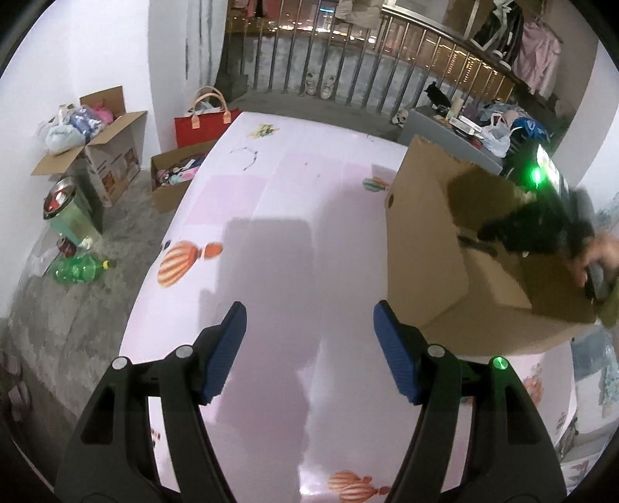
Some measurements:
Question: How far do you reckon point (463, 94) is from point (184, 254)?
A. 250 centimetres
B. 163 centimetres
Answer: A.

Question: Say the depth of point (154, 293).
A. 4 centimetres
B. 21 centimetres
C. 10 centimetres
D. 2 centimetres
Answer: B.

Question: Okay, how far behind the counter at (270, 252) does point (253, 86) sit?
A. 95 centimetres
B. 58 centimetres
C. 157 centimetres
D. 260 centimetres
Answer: C.

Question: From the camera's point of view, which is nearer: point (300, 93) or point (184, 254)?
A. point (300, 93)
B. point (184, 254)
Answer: B.

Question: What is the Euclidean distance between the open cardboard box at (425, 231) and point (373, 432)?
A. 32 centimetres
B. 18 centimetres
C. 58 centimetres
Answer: B.

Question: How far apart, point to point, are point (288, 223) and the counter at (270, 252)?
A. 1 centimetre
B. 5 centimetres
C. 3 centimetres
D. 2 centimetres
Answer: B.

